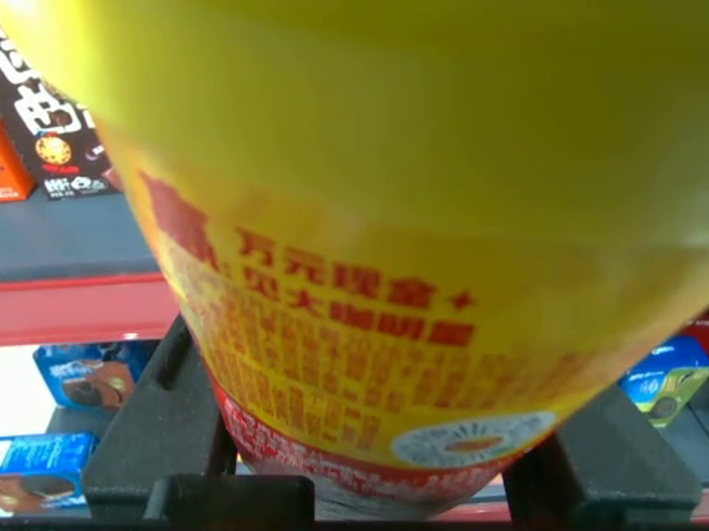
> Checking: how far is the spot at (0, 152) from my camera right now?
The depth is 293 millimeters.
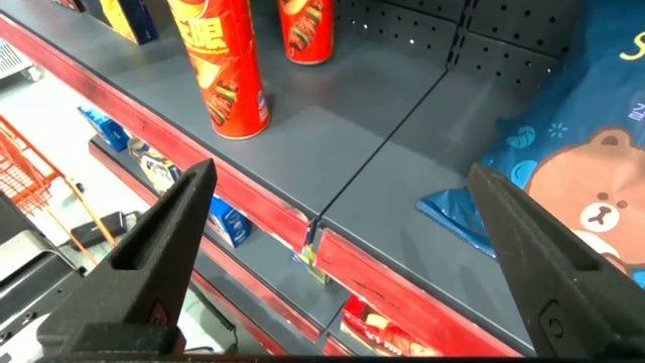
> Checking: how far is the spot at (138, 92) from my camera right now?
The depth is 429 millimeters.
